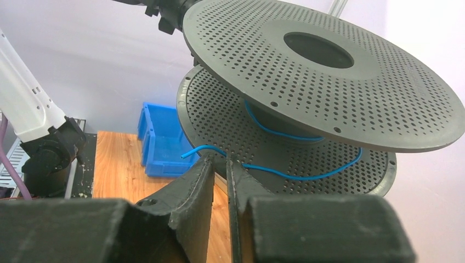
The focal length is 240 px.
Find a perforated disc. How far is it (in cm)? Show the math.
Location: (312, 68)
Opposite edges: (186, 12), (459, 136)
Size in the image = sqrt((459 - 186)^2 + (136 - 12)^2) = 300 px
Real size ≈ 17.5 cm
Depth = focal length * real size / size in the image = 240 * 17.5 / 300 = 14.0 cm
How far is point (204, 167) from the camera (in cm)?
11.3
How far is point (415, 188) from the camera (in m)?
0.597
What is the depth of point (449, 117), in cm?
13.3
